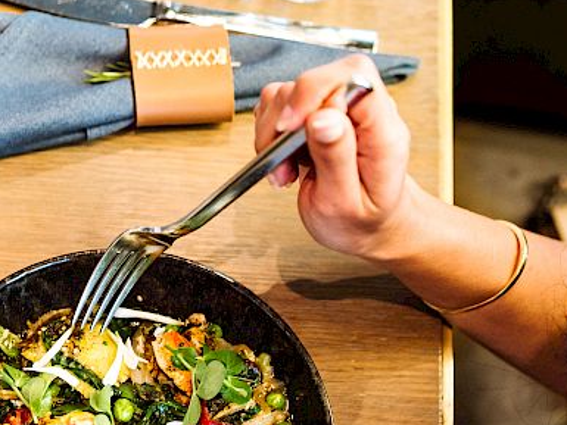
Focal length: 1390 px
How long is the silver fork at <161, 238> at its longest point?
0.186 m

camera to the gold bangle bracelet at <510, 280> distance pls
0.759 m

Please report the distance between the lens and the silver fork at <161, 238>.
0.688 m

